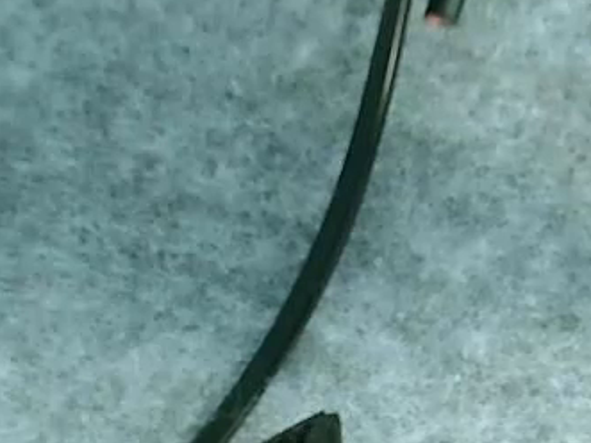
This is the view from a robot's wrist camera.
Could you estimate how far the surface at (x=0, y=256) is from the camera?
The depth is 13.4 centimeters.
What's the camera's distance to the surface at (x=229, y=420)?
Maybe 13.3 centimeters.
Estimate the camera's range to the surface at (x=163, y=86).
The camera is 12.7 centimeters from the surface at (x=163, y=86).
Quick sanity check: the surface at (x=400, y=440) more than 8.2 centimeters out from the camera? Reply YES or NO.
YES.
